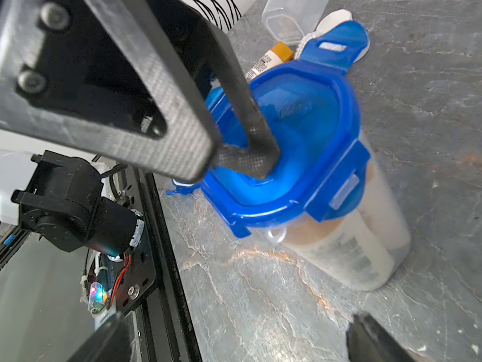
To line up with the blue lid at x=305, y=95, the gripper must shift right.
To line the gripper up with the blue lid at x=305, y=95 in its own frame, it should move 0.03 meters to the right and 0.05 meters up.
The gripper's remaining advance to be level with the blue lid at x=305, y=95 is 0.08 meters.
